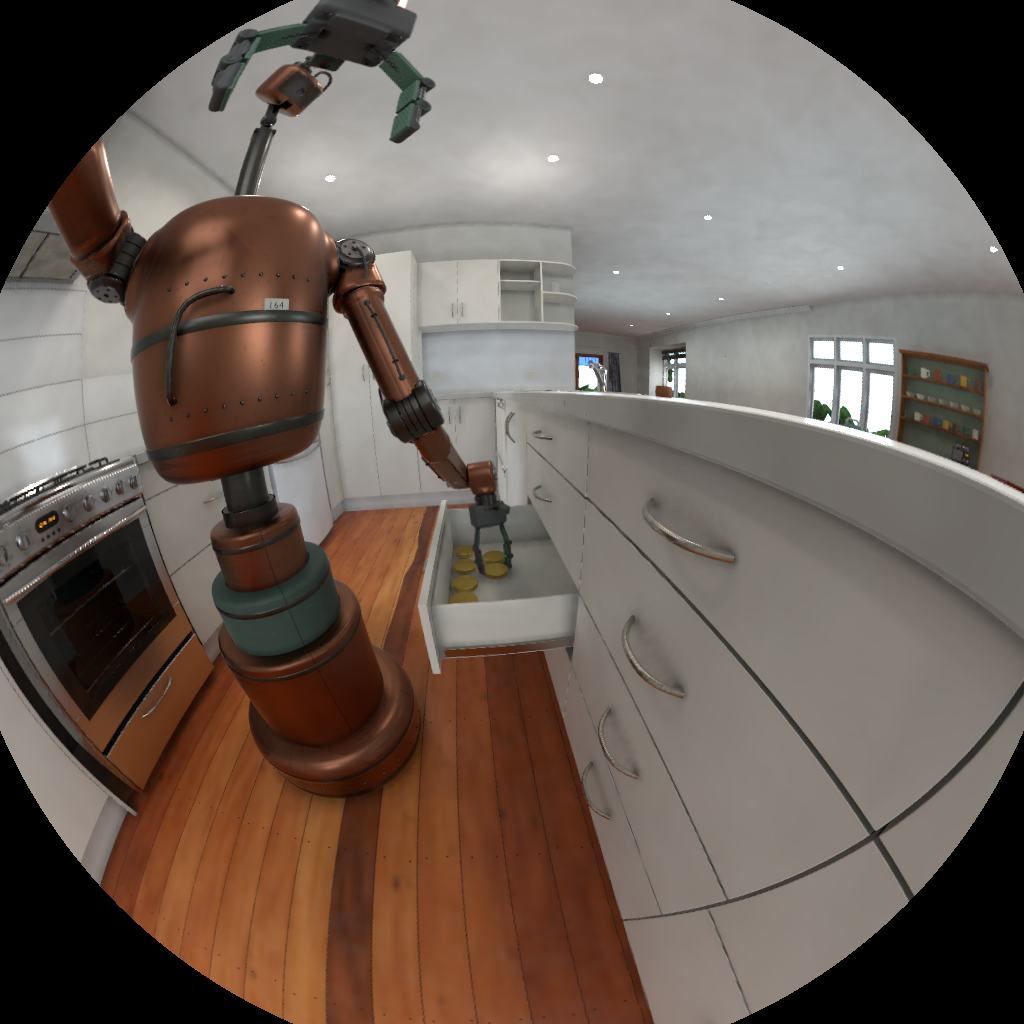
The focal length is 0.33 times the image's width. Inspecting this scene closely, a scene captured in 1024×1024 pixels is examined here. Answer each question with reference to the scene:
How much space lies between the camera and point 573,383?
3059mm

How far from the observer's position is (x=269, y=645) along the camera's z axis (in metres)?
0.499

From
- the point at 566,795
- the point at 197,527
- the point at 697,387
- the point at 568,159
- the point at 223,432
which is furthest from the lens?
the point at 697,387

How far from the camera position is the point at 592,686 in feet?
1.728

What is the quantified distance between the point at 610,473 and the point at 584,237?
12.056 ft

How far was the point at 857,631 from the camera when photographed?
0.095 meters

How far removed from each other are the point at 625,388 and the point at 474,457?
26.732 ft

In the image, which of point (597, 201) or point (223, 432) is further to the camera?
point (597, 201)

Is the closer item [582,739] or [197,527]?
[582,739]

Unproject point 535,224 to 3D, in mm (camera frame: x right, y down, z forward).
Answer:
(229, -2803, 2424)

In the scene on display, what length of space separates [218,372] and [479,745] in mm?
1038

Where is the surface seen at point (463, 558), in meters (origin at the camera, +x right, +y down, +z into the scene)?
(-0.158, 0.151, 1.078)

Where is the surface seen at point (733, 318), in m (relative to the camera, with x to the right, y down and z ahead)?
(4.197, -3.667, 4.642)

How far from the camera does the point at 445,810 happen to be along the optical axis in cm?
59.2

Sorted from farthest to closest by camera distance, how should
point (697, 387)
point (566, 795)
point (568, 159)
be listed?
point (697, 387)
point (568, 159)
point (566, 795)

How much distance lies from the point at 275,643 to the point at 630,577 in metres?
0.640

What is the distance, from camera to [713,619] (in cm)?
22.4

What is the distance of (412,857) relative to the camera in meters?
0.454

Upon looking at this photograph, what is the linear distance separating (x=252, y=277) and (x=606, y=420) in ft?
1.776

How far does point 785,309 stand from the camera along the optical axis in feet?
11.024

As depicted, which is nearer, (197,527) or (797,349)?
(197,527)

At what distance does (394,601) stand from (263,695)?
99.4 centimetres

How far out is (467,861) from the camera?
18.09 inches
